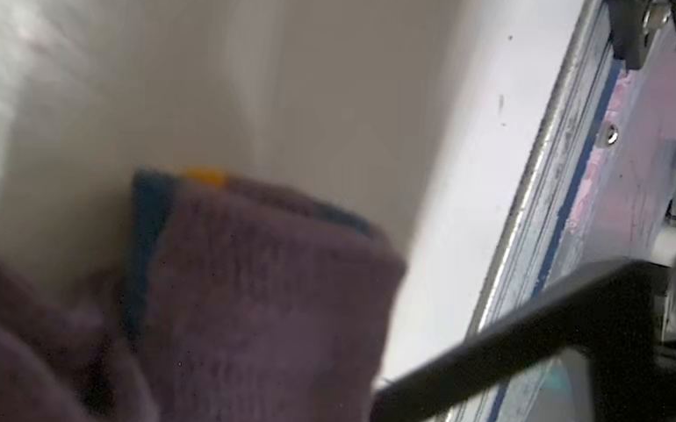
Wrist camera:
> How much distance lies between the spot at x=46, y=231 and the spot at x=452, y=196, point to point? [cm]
approximately 13.6 cm
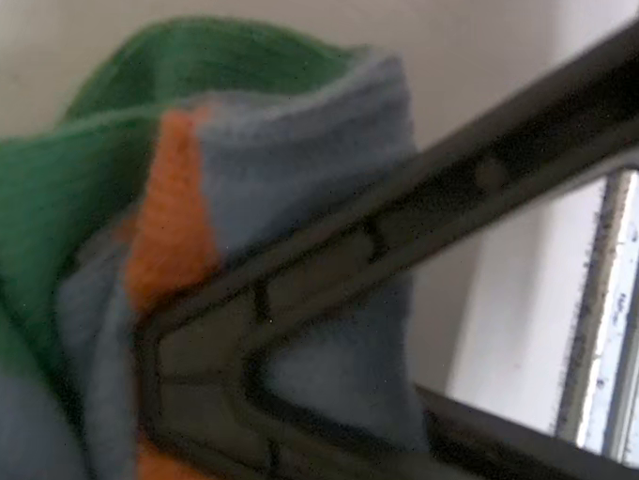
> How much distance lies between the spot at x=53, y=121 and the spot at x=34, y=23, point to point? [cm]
approximately 1.2 cm
